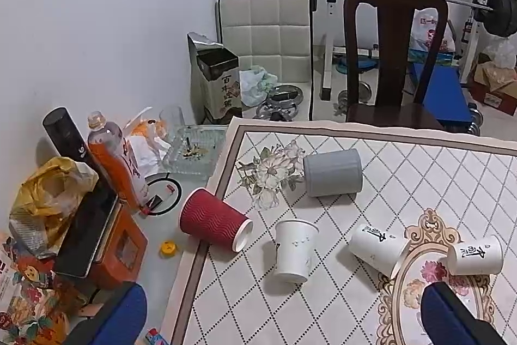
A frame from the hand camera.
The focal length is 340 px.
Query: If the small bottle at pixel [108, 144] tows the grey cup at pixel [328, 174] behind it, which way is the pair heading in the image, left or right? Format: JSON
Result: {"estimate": "left"}
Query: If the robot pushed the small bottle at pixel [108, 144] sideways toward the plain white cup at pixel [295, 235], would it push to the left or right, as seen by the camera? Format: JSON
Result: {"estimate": "right"}
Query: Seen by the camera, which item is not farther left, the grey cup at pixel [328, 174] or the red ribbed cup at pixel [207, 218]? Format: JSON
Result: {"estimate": "the grey cup"}
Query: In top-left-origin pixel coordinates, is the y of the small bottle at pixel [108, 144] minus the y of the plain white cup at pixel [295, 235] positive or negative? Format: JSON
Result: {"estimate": "negative"}
